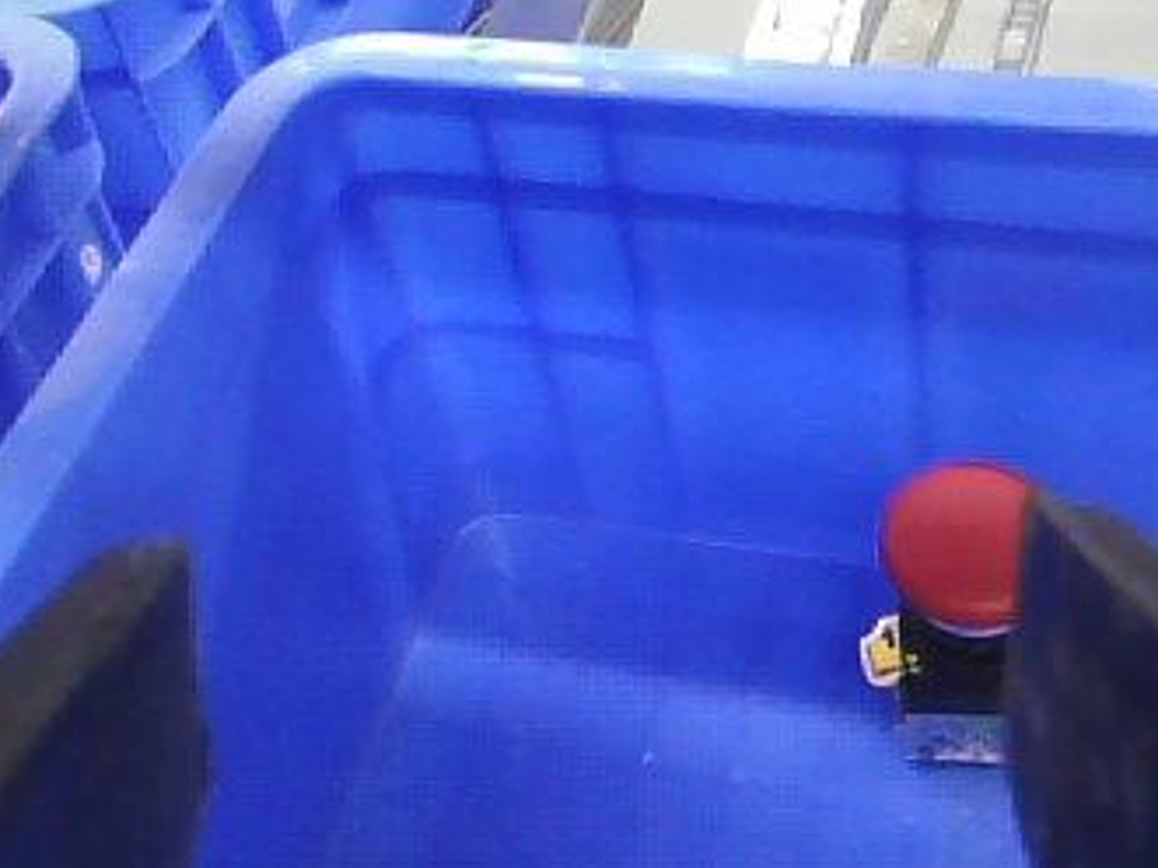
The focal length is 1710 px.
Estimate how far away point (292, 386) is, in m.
0.37
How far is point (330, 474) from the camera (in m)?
0.39
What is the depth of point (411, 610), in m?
0.44
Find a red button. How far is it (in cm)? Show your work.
Pixel: (953, 516)
Endpoints: (943, 620), (961, 464)
Span in the image = sqrt((961 - 943)^2 + (620 - 464)^2) = 157 px
Real span: about 3.2 cm
Depth = focal length * real span / span in the image = 1710 * 3.2 / 157 = 34.9 cm
